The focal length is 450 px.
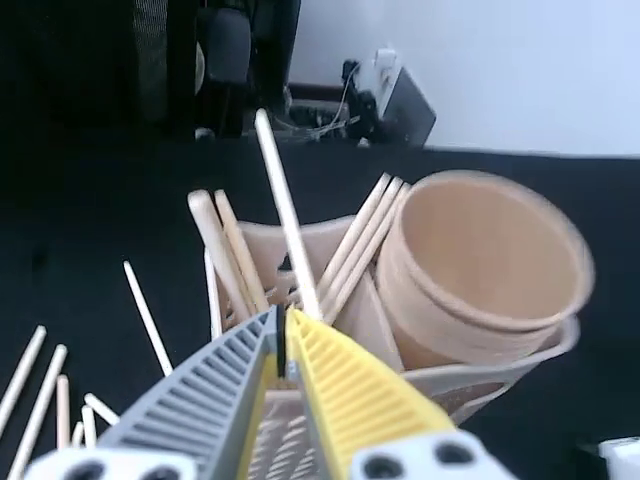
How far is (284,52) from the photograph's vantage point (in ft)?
4.588

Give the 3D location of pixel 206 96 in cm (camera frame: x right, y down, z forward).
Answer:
(-16.3, -21.8, 72.2)

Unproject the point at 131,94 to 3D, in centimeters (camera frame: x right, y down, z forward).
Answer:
(-21.6, -17.0, 55.6)

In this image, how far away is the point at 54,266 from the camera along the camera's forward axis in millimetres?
353

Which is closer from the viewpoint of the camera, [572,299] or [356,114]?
[572,299]

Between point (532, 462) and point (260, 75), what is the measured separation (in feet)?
4.587

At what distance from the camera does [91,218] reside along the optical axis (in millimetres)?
390

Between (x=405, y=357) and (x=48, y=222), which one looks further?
(x=48, y=222)

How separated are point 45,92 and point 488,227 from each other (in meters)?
0.492

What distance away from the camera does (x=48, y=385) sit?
0.966ft

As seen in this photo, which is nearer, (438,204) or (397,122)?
(438,204)

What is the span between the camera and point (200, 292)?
0.363m

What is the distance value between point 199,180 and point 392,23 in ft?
3.457

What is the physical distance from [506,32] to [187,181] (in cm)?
75.7

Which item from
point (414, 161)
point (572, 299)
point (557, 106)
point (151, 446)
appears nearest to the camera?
point (151, 446)

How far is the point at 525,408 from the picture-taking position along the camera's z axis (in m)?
0.348

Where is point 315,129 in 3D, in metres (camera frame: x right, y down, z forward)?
(0.021, -0.344, 1.489)

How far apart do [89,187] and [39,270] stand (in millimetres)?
95

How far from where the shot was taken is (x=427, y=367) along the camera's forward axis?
0.192 meters

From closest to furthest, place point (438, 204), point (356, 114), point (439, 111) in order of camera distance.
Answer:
point (438, 204), point (439, 111), point (356, 114)

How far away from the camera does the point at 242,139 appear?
1.631ft

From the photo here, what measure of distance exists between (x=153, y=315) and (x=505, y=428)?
27.3 cm

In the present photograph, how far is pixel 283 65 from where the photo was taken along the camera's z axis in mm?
1421
